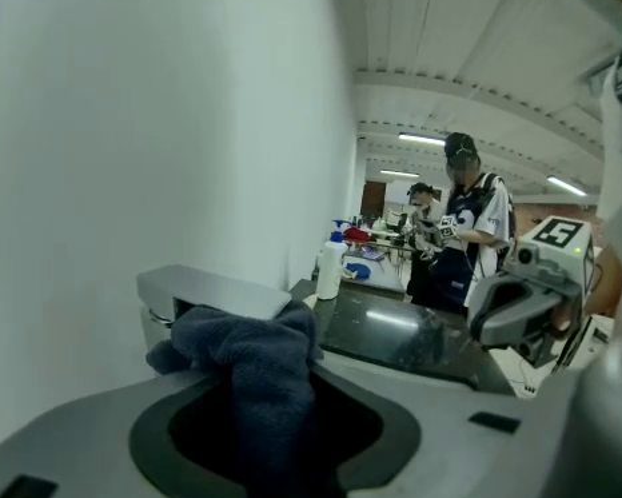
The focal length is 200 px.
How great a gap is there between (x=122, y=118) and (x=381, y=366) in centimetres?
45.9

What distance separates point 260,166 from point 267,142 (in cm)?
5.6

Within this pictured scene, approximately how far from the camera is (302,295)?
20.07 inches

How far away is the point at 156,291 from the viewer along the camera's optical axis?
0.311 feet

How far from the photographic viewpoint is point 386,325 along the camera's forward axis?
434 mm

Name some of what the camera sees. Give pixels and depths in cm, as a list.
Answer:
- faucet [202, 290]: 10.8 cm
- dark blue cloth [271, 378]: 7.2 cm

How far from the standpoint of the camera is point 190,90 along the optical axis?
0.526 ft

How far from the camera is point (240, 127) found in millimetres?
269

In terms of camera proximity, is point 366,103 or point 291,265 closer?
point 291,265

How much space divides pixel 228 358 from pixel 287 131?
0.509m

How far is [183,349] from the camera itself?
0.268ft

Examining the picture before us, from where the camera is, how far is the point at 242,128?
274 millimetres

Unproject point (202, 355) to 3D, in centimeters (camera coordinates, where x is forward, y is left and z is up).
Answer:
(7.9, 5.0, -5.2)

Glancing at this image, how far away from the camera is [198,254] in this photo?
0.733ft

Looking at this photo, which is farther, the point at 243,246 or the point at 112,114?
the point at 243,246

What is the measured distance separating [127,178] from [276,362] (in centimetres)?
17.8

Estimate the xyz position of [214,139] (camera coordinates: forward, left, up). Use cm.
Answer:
(21.7, 11.6, 14.1)

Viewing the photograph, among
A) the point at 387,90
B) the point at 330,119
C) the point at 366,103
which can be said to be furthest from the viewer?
the point at 366,103
